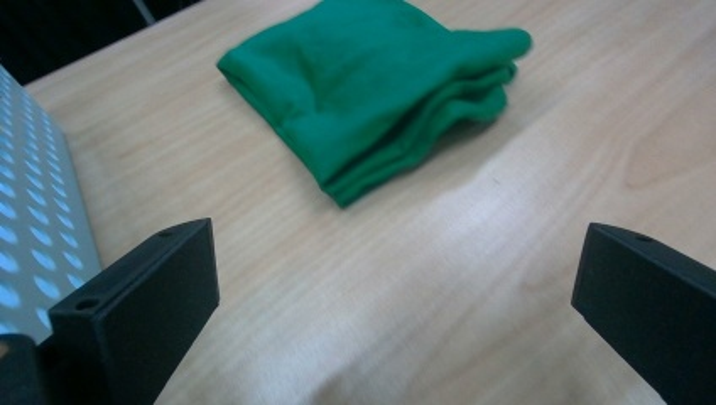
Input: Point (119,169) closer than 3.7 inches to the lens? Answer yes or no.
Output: No
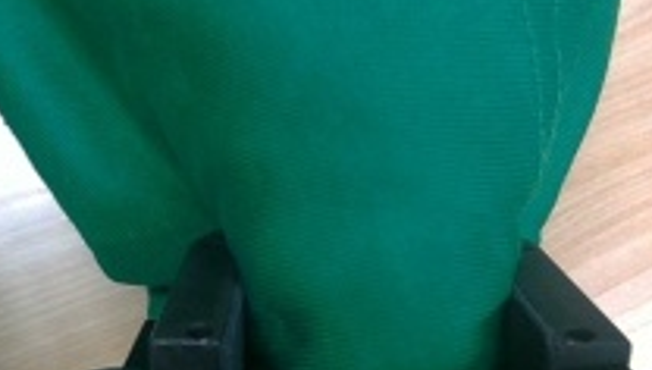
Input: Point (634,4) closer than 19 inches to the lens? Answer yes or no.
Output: Yes
